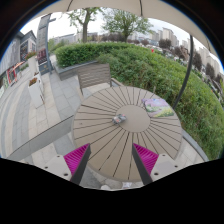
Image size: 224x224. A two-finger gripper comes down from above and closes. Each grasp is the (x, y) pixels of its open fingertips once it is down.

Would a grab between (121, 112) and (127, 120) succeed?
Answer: No

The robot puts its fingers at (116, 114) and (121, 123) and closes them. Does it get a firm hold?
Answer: Yes

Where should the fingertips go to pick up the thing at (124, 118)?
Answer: [[116, 114], [122, 123]]

